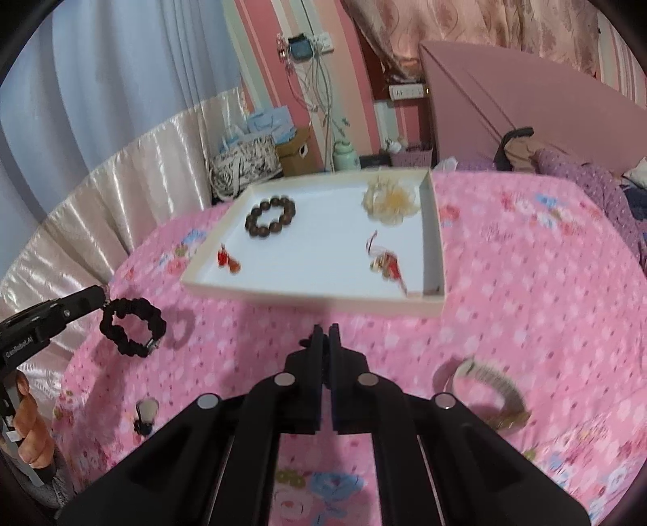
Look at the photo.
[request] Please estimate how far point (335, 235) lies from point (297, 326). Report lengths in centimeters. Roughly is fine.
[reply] 14 cm
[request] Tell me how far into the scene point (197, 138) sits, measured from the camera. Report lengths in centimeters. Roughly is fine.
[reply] 59 cm
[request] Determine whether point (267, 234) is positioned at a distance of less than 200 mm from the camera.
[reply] No
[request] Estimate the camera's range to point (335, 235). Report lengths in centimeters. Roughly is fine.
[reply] 33 cm
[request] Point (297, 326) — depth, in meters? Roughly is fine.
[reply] 0.25 m
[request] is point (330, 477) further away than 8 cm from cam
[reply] Yes
